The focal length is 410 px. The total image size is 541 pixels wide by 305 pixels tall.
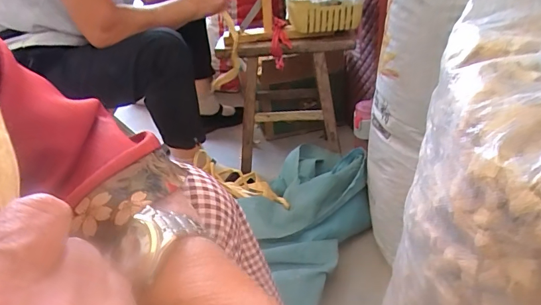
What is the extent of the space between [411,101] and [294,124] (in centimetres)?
62.0

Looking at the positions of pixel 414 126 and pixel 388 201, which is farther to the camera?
pixel 388 201

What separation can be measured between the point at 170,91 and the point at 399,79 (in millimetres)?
464

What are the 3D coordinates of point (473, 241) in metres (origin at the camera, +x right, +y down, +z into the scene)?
(0.184, 0.081, 0.368)

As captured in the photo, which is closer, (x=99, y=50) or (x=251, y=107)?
(x=99, y=50)

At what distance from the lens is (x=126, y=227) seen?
0.20m

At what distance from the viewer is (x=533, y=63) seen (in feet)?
1.31

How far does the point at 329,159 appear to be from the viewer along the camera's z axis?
990 millimetres

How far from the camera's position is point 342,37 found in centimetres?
95.7

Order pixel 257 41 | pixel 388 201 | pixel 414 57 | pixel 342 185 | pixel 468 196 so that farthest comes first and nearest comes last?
pixel 257 41
pixel 342 185
pixel 388 201
pixel 414 57
pixel 468 196

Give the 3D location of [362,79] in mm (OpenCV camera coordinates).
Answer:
(258, -204, 1141)

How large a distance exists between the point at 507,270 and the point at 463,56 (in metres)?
0.22

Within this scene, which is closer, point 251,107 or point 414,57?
point 414,57

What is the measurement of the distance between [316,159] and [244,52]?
312 millimetres

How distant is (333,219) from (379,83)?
11.23 inches

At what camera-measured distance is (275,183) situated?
0.98 meters

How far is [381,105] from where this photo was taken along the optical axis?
75.4 cm

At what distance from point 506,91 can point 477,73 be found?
32mm

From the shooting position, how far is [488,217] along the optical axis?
357 mm

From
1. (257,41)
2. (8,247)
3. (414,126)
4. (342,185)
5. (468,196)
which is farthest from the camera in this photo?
(257,41)

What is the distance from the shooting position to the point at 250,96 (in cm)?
102.2

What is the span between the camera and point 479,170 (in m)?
0.36

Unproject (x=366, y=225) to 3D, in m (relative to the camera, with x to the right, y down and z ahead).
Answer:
(0.209, 0.158, 0.886)
